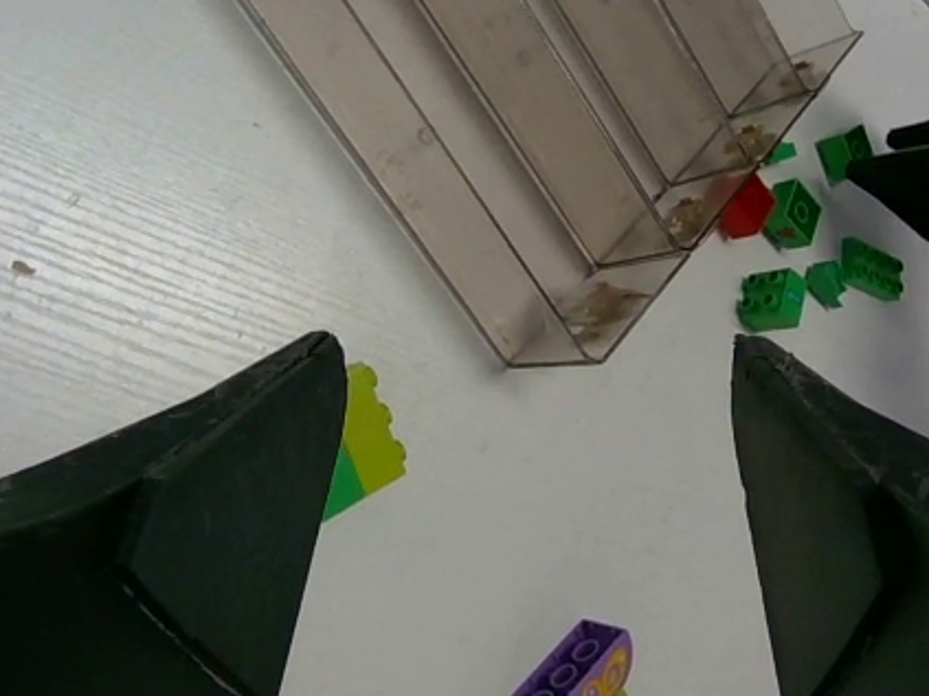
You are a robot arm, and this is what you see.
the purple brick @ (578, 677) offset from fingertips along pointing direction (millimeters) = 15
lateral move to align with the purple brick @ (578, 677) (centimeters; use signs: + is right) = 1.1
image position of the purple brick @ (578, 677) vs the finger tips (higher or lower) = lower
